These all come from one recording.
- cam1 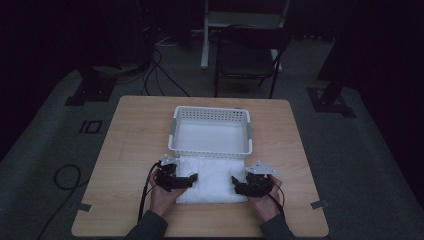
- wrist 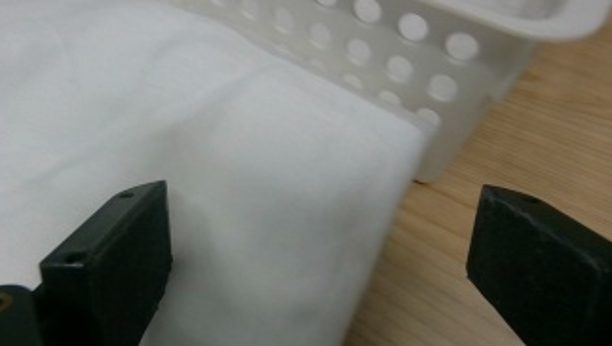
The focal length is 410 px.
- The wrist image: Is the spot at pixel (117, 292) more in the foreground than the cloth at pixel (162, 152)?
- yes
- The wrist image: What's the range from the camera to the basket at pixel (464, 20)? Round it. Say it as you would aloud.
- twelve centimetres
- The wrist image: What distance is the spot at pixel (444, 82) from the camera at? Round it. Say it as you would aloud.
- fourteen centimetres
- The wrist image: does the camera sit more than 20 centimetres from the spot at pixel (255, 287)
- no
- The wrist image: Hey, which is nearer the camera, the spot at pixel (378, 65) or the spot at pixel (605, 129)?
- the spot at pixel (378, 65)
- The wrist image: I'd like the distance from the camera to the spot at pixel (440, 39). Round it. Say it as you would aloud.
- thirteen centimetres
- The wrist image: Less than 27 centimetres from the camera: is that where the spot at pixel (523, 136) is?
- yes
